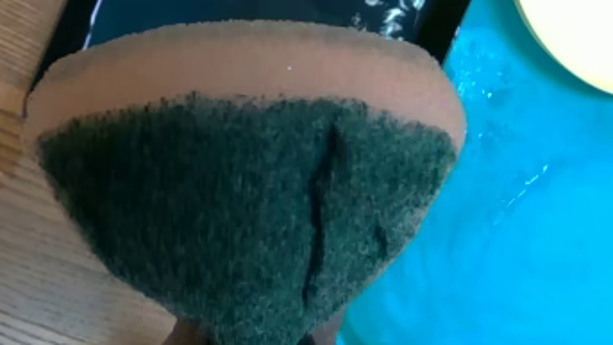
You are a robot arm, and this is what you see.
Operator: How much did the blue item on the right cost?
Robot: Can't tell from the photo
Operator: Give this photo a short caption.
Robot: A folded scouring sponge seen up close
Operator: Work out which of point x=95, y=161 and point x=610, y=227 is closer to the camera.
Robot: The nearer one is point x=95, y=161.
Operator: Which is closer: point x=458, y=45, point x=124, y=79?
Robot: Point x=124, y=79, I think.
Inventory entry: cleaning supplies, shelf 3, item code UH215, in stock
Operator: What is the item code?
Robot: UH215
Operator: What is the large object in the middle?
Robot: A sponge with a scouring side
